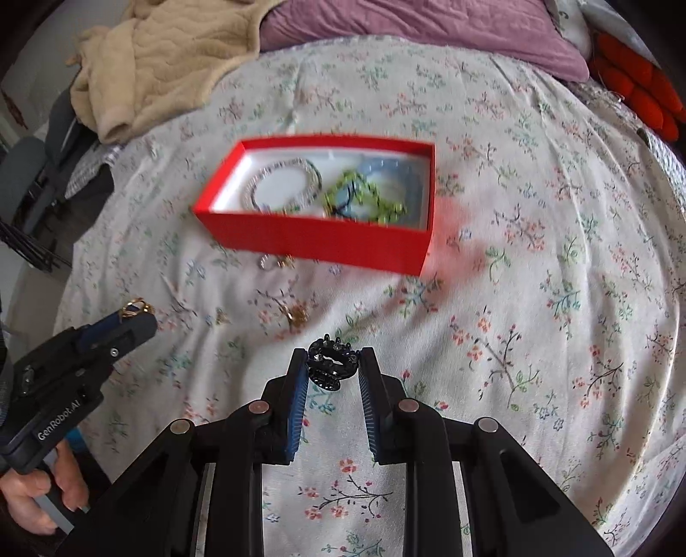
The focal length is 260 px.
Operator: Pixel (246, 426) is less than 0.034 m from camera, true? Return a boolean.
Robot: false
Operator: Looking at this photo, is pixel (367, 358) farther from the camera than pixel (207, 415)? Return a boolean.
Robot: false
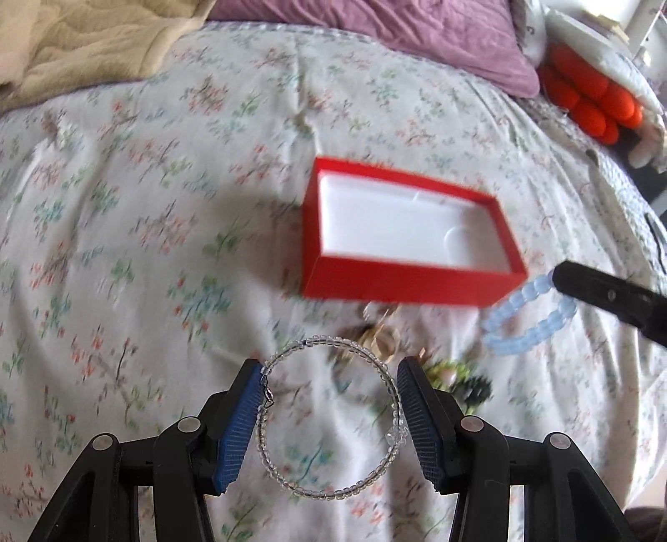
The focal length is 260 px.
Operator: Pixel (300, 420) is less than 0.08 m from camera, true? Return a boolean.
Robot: false
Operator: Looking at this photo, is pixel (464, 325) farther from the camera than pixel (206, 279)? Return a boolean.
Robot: true
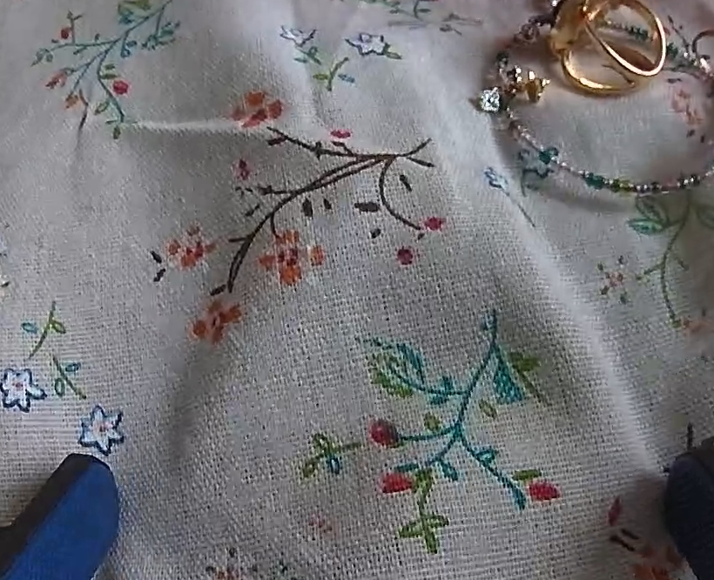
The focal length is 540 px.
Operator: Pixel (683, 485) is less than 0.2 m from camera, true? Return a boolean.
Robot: true
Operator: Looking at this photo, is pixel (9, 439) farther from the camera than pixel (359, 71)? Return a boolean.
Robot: false
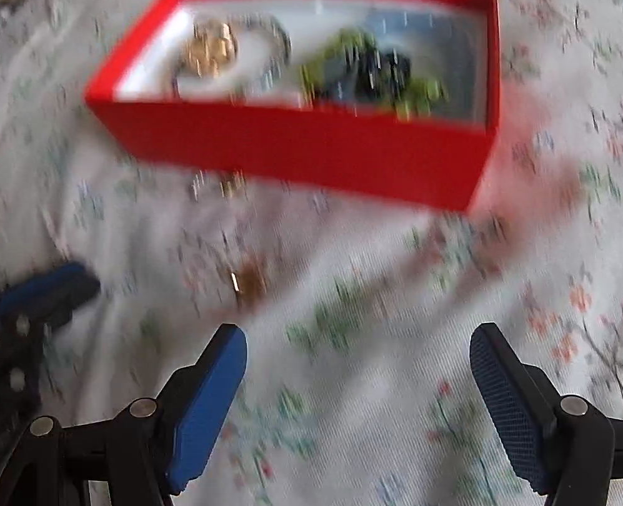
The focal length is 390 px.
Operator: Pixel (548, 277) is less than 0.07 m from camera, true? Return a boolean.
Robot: false
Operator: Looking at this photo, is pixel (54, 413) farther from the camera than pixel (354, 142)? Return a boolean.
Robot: true
